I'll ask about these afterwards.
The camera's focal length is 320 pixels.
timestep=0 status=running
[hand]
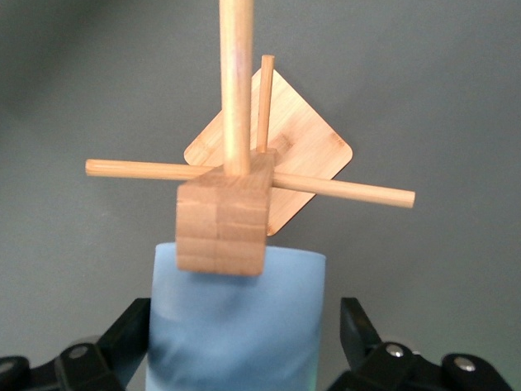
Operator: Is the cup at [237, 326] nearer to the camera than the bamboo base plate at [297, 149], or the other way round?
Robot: cup
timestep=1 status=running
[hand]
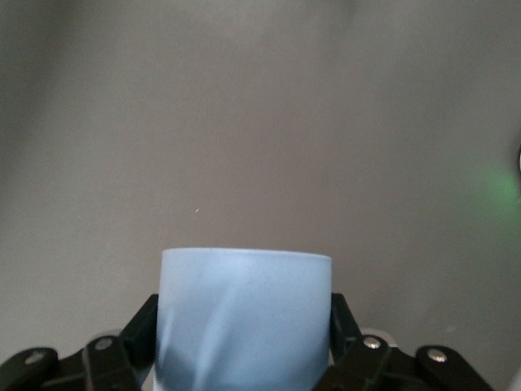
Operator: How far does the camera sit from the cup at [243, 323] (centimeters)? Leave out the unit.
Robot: 10.8
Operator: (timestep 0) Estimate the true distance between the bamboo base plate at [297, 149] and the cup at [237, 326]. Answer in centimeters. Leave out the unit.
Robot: 31.4
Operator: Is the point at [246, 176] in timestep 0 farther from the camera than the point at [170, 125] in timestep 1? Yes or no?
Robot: No.
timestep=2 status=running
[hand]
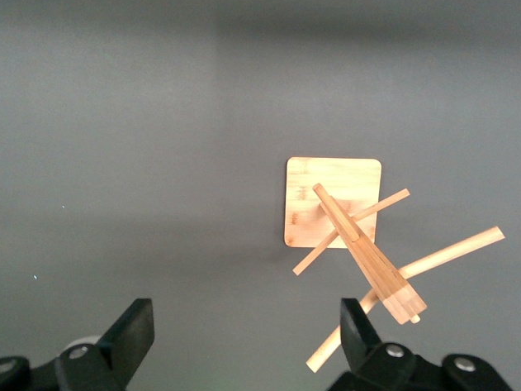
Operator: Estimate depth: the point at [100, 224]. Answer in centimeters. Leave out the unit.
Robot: 58.7
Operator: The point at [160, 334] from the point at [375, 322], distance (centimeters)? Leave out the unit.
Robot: 41.7
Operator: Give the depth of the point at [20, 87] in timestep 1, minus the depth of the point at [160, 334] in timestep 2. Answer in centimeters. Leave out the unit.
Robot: -11.1
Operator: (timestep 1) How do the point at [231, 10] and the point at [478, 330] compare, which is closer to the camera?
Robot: point at [231, 10]
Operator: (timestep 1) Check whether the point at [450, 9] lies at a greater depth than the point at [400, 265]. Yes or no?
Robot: No.
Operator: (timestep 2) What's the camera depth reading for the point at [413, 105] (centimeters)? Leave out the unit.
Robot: 53.2
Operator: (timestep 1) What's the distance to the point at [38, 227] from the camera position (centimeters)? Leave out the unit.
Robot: 56.0
